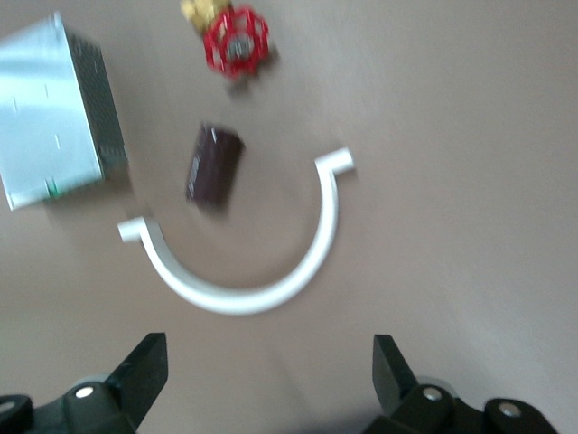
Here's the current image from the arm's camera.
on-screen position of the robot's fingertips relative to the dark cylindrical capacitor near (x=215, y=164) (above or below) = below
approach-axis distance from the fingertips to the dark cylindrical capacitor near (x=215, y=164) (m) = 0.113
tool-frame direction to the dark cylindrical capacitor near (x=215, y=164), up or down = up
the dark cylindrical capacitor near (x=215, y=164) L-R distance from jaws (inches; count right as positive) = -1.9
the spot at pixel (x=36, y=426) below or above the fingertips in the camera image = below
